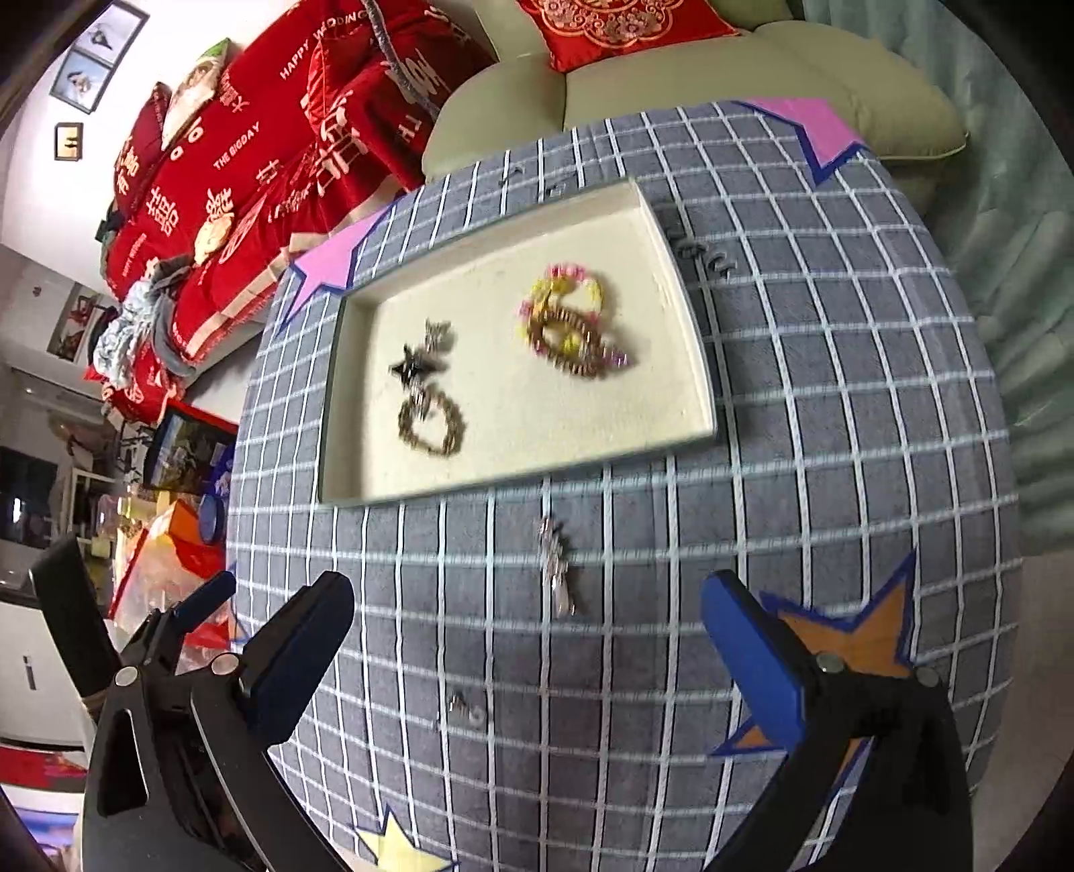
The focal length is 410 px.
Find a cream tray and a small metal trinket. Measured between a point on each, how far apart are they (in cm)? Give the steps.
Cream tray: at (531, 419), depth ≈ 27.2 cm
Small metal trinket: at (554, 564), depth ≈ 24.2 cm
Offset in the image plane ≈ 9.0 cm
Depth offset = 27.2 - 24.2 = 3.0 cm
Distance = √(offset in the image plane² + depth offset²) = √(9.0² + 3.0²) = 9.5 cm
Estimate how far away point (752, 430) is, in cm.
21.4
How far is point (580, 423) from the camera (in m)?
0.257
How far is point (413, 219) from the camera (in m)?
0.398
